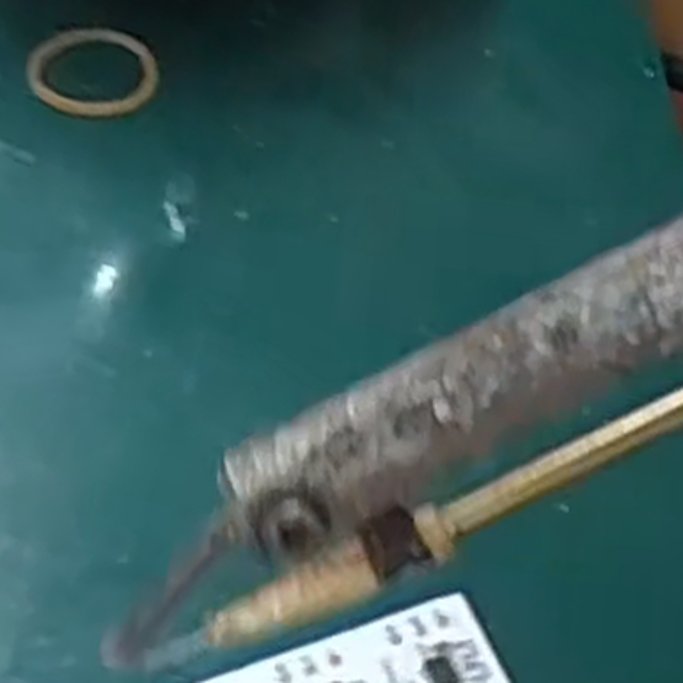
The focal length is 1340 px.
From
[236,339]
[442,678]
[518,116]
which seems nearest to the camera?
[442,678]

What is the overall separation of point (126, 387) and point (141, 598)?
0.144 ft

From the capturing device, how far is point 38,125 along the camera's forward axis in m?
0.288

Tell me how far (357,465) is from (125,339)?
0.360ft

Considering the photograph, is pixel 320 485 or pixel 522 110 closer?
pixel 320 485

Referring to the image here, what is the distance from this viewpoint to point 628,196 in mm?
278

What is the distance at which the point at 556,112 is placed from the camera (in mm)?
293

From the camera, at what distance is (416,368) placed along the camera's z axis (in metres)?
0.149

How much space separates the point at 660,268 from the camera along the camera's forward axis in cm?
14.6

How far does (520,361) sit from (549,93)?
0.538 feet

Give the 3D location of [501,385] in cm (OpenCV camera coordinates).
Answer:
(1.7, 0.5, 14.5)

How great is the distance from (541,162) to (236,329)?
0.263 ft

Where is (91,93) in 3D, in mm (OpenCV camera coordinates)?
(-56, -56, 294)

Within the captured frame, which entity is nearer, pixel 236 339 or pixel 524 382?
pixel 524 382

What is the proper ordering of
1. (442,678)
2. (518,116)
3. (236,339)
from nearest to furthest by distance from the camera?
(442,678) < (236,339) < (518,116)

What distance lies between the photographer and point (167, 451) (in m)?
0.230

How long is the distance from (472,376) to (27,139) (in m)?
0.169

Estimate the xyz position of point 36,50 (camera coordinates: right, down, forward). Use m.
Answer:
(-0.071, -0.068, 0.306)

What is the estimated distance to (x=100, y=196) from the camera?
274 millimetres

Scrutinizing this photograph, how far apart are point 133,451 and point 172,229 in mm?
55

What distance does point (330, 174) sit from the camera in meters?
0.279

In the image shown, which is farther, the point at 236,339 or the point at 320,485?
the point at 236,339

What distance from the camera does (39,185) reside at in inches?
10.81
